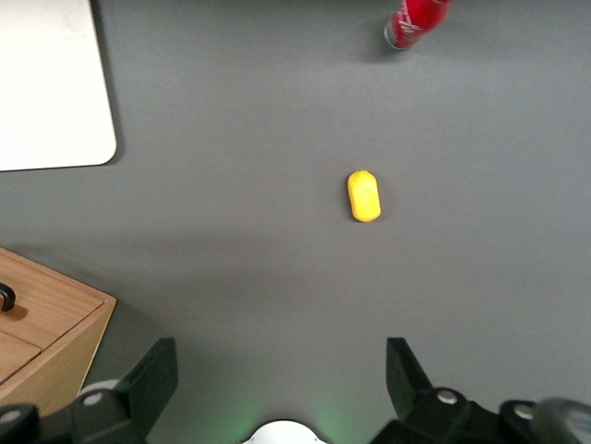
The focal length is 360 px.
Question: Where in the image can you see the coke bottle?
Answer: x=416, y=19

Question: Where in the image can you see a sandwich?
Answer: Sandwich not found

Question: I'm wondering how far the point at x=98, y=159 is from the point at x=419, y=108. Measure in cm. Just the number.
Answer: 51.6

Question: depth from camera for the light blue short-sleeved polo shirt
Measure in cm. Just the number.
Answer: Not in this picture

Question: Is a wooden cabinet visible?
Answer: Yes

